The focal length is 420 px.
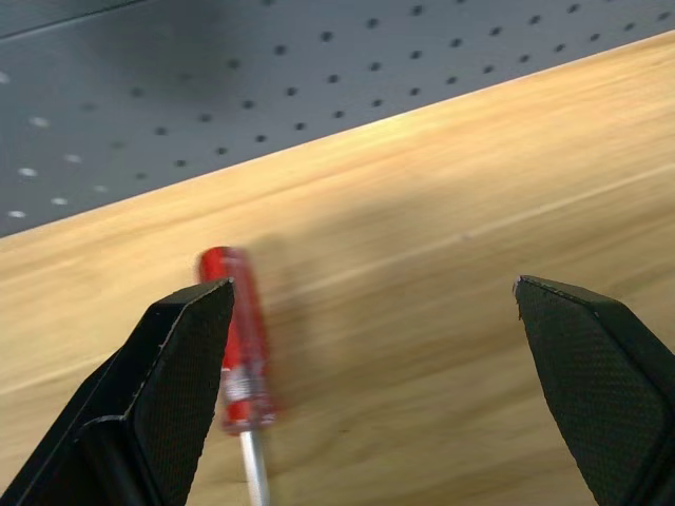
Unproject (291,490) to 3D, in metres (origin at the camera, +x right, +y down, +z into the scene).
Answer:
(-0.016, 0.088, 0.152)

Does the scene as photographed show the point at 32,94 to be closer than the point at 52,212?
Yes

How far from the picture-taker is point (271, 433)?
0.163 m

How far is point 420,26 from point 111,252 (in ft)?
0.666

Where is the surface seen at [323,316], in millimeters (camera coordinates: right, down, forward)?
(-5, 28, 188)

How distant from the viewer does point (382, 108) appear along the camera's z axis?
0.246 meters

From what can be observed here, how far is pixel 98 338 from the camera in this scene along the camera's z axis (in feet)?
0.640

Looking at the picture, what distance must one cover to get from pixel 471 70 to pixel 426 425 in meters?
0.202

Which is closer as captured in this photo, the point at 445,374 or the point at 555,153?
the point at 445,374

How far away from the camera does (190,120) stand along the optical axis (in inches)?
8.52

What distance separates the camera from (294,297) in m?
0.195

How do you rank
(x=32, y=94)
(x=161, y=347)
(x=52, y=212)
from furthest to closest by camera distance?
(x=52, y=212)
(x=32, y=94)
(x=161, y=347)

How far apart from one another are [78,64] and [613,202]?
25.9 centimetres

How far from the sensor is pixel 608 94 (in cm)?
24.3

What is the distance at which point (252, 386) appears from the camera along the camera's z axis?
0.166m

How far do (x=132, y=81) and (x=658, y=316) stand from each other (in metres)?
0.256

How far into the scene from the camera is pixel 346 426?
162 millimetres

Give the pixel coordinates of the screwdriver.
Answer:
(237, 337)
